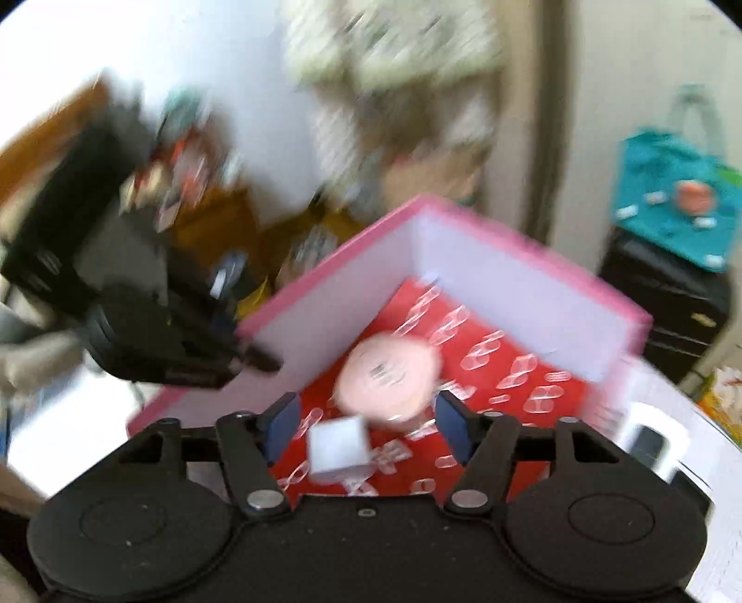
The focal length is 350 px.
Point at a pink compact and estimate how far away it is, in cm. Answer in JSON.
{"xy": [387, 380], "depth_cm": 27.2}
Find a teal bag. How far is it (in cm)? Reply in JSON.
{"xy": [642, 178], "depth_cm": 47.5}
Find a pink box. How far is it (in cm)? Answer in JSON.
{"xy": [552, 306], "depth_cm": 24.0}
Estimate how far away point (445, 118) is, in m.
0.975
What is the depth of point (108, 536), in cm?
3.7
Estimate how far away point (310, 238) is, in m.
1.447
